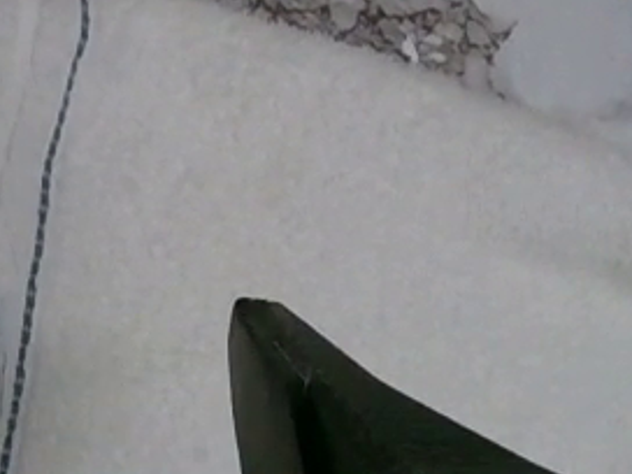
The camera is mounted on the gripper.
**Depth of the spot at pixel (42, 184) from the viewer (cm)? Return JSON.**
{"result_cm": 21}

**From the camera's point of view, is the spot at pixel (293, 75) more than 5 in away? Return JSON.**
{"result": true}

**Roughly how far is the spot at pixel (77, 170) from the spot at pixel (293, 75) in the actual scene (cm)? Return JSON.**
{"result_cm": 7}

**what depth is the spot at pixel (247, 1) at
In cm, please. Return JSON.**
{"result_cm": 27}

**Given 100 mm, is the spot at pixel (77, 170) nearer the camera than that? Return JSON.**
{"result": false}

